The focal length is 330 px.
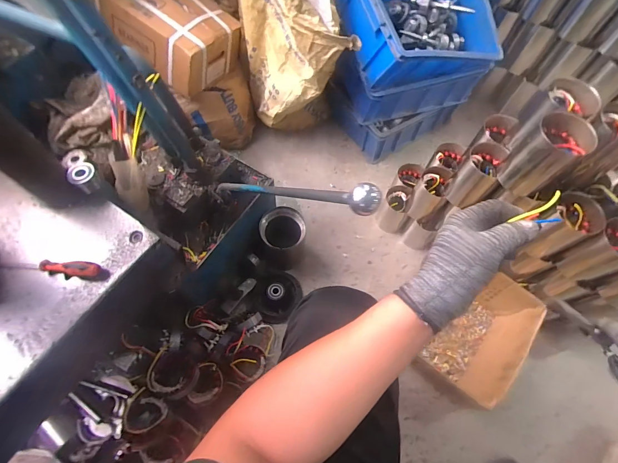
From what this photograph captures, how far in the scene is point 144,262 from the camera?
520 mm

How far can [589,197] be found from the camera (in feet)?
2.21

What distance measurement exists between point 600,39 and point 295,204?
1030mm

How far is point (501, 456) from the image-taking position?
76.6 centimetres

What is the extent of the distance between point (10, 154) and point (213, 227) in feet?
1.21

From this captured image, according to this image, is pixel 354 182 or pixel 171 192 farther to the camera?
pixel 354 182

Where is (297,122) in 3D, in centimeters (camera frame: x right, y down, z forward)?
(-4.0, -38.2, 115.5)

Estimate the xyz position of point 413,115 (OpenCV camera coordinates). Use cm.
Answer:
(34.0, -37.8, 107.0)

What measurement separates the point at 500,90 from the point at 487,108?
7.2cm

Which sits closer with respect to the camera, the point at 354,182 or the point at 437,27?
the point at 437,27

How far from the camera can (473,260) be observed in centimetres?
30.3

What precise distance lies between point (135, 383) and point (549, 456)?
1021mm

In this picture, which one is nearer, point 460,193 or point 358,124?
point 460,193

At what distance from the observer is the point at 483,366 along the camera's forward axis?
805 mm

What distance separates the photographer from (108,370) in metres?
0.73

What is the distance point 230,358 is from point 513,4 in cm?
135.1

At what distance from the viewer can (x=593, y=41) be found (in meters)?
0.98

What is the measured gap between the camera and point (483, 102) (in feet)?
4.06

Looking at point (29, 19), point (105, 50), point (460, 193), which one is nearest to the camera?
point (105, 50)

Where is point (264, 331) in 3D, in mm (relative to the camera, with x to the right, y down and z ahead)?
(-116, 258, 849)

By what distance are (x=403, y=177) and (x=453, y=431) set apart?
2.286 ft

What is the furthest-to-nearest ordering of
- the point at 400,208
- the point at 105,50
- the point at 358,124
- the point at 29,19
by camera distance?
the point at 358,124 → the point at 400,208 → the point at 29,19 → the point at 105,50

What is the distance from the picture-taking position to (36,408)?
472 millimetres
